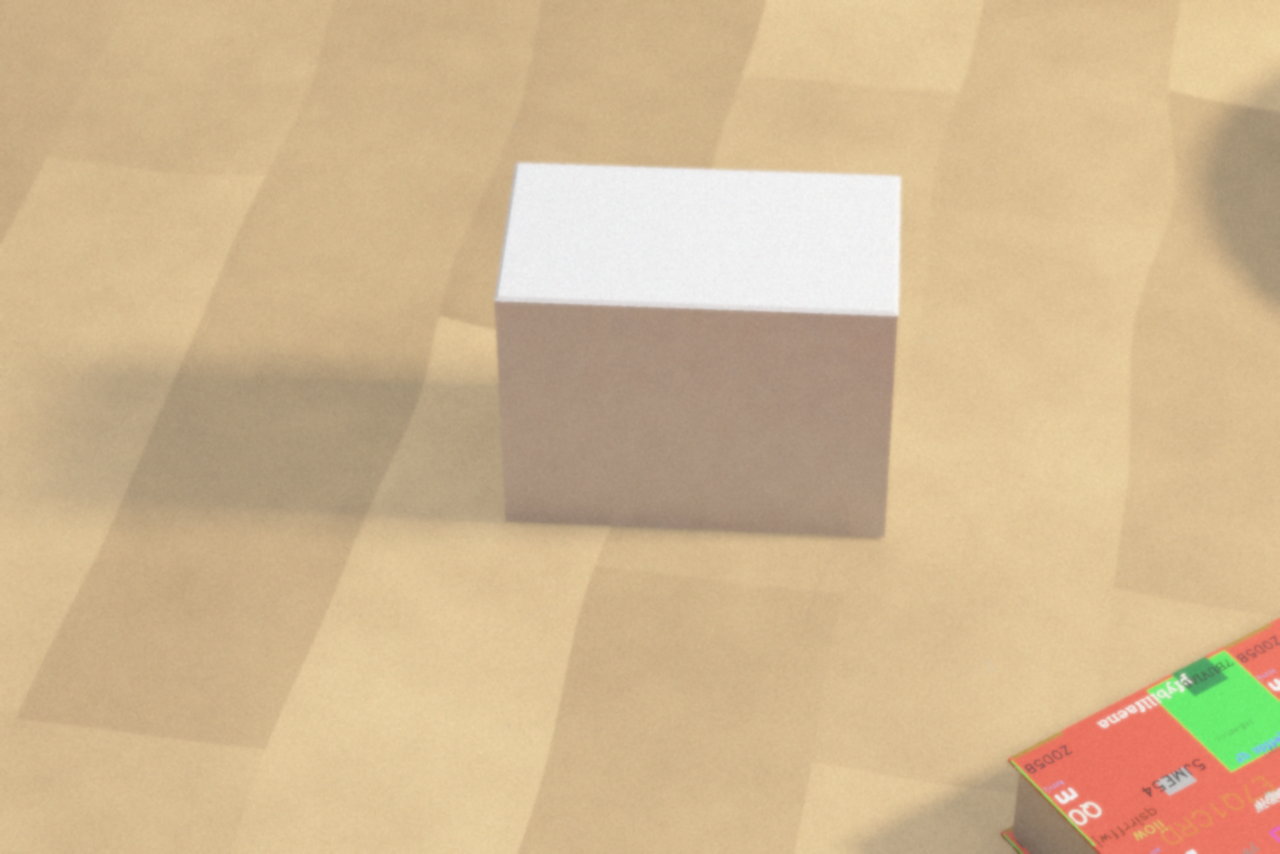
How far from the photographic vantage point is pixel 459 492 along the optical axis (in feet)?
2.45

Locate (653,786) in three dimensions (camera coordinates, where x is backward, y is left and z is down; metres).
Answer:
(-0.680, -0.003, 0.075)

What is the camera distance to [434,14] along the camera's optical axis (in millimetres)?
885

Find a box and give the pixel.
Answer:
(698, 348)

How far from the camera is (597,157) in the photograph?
838mm

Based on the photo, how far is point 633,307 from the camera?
692 mm

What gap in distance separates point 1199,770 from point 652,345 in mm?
147

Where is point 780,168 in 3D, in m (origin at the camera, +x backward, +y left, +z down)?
(-0.834, -0.036, -0.066)

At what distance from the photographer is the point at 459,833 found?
671 millimetres

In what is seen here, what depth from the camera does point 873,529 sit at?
73.1cm

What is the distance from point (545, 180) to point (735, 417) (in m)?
0.07

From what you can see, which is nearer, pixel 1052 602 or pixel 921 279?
pixel 1052 602

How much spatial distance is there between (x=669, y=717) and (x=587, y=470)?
0.207ft

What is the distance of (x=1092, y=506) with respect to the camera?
0.74 meters

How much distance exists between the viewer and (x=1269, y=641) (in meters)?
0.68

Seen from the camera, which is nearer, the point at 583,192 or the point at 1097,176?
the point at 583,192

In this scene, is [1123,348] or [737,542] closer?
[737,542]

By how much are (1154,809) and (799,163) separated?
0.25m
